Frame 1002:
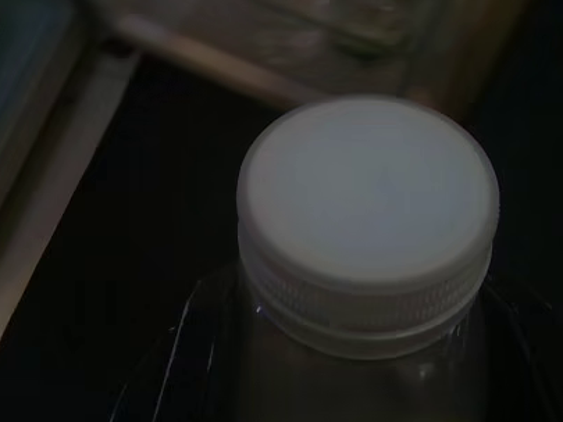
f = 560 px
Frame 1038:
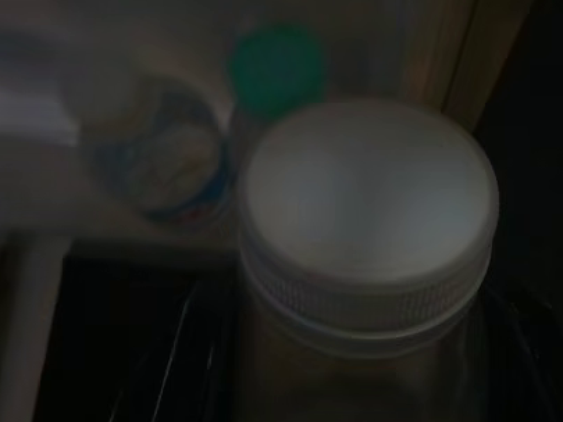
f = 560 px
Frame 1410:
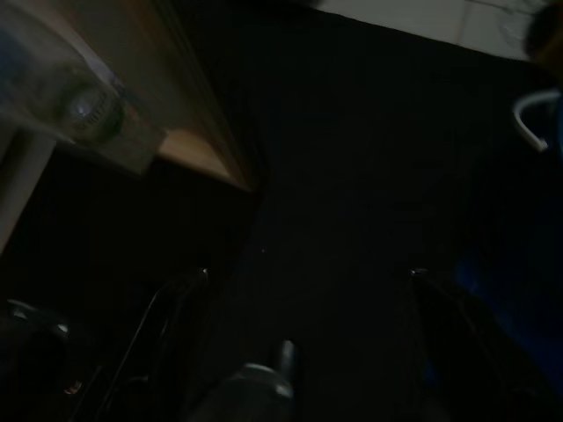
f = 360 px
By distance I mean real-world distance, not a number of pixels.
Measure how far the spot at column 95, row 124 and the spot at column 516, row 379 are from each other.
23.3 cm
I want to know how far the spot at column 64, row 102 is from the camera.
20.4 cm
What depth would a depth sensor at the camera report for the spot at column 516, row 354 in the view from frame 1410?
7.1 cm
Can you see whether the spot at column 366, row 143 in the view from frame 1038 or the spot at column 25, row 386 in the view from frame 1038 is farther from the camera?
The spot at column 25, row 386 in the view from frame 1038
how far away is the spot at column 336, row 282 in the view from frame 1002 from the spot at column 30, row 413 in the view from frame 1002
38.9 cm
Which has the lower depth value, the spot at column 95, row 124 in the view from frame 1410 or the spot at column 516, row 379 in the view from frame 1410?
The spot at column 516, row 379 in the view from frame 1410
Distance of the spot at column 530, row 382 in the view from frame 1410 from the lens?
6.5 cm
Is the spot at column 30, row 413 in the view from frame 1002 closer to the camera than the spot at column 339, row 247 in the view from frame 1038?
Nope
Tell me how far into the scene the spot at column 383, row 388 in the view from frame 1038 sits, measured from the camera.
7.6 cm
